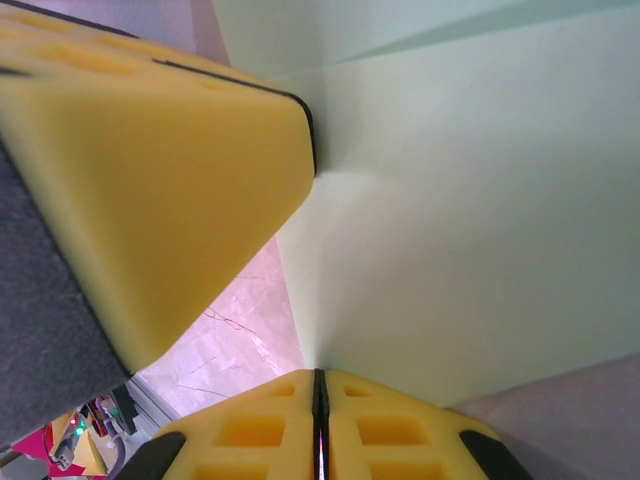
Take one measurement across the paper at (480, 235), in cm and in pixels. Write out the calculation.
Physical span ≈ 4.9 cm
Edges: (442, 44), (511, 386)
Apparent span = √((511 - 442)² + (386 - 44)²) = 349 px
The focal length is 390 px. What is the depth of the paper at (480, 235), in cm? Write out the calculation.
Distance = focal length × physical span / apparent span = 390 × 4.9 / 349 = 5.5 cm
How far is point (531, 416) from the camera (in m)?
0.059
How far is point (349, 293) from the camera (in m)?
0.075
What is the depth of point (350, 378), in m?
0.083
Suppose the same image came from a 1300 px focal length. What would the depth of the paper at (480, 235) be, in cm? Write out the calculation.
Distance = focal length × physical span / apparent span = 1300 × 4.9 / 349 = 18.3 cm
